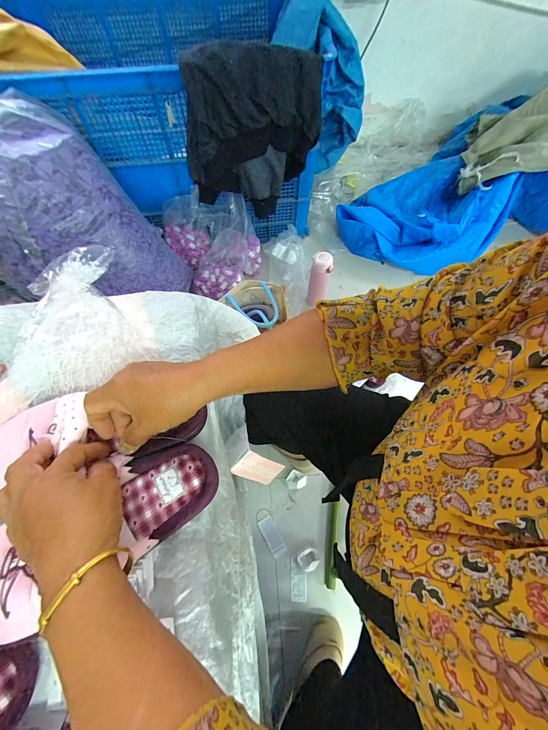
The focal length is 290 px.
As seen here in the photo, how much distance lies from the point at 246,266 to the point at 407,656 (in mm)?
1064

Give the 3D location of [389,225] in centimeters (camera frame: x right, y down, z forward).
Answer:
(43.7, -52.8, 110.4)

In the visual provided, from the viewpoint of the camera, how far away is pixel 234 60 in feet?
2.037

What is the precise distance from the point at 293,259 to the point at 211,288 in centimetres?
32.4

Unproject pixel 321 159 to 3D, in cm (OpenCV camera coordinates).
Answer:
(20.0, -86.5, 122.9)

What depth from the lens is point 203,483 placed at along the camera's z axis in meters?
0.307

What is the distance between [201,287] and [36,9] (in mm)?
837

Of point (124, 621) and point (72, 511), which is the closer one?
point (124, 621)

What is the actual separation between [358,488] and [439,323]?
224 millimetres

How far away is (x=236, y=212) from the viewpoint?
931 millimetres

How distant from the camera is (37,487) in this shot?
0.235 m

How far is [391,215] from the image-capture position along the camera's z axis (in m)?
1.144

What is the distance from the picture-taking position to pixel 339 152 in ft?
4.043

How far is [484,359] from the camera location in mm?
220

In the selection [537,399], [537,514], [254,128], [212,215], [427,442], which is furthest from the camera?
[212,215]

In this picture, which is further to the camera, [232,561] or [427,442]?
[232,561]

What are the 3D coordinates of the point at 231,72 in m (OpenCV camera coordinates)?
(-0.091, -0.629, 0.627)

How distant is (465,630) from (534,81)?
2.087m

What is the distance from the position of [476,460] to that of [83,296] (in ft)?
1.556

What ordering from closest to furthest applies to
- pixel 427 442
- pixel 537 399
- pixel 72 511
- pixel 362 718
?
pixel 537 399 < pixel 72 511 < pixel 427 442 < pixel 362 718

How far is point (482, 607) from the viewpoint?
163 mm

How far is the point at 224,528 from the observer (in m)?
0.366

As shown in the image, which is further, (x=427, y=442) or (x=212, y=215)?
(x=212, y=215)
